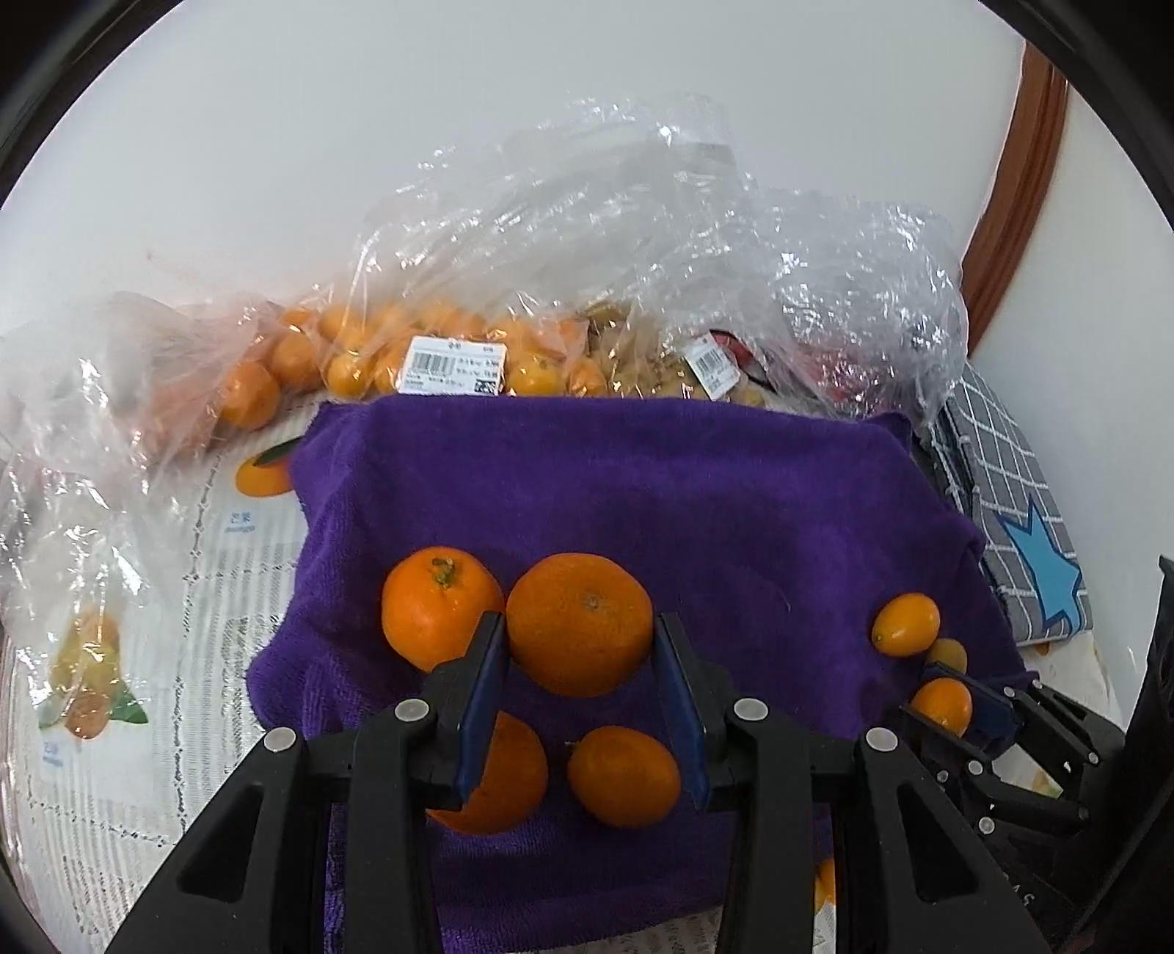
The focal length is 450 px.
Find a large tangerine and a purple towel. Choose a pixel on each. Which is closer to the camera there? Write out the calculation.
Large tangerine: pixel (578, 622), depth ≈ 10.5 cm
Purple towel: pixel (661, 485), depth ≈ 22.9 cm
Depths: 10.5 < 22.9
Answer: large tangerine
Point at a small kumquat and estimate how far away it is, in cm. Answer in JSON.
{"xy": [941, 705], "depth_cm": 12.6}
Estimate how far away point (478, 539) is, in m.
0.188
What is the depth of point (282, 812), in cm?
4.7
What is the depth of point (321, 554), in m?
0.136
